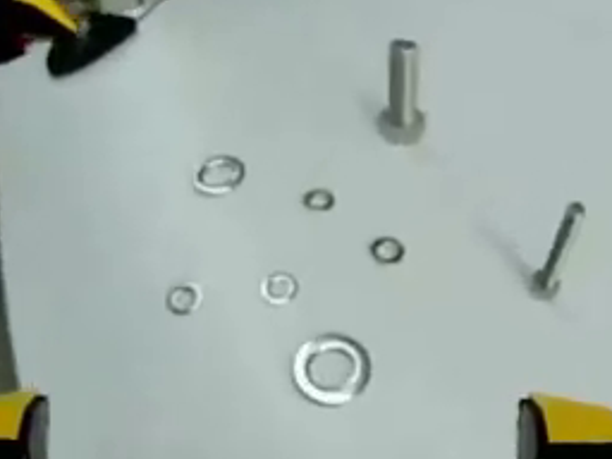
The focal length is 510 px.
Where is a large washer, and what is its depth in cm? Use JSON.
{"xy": [331, 369], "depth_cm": 22.0}
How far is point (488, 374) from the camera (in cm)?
20.2
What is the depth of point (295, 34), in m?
0.464
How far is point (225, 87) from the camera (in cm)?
41.2
